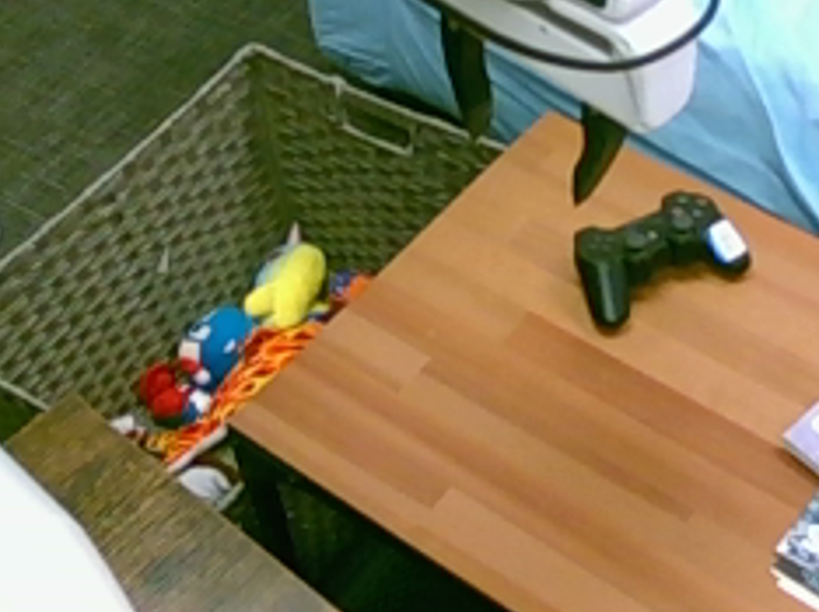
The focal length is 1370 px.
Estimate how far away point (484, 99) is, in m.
0.855
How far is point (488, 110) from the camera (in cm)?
86.4
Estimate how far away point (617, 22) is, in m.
0.688
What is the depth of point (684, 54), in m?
0.715
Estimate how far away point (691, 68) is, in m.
0.728
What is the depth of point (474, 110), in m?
0.853
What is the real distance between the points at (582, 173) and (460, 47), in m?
0.106
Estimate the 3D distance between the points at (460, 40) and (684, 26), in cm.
16.6
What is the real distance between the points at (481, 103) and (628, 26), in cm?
18.6
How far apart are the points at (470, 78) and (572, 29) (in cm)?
12.0
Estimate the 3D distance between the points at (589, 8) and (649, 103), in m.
0.060
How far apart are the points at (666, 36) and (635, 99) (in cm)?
4.2
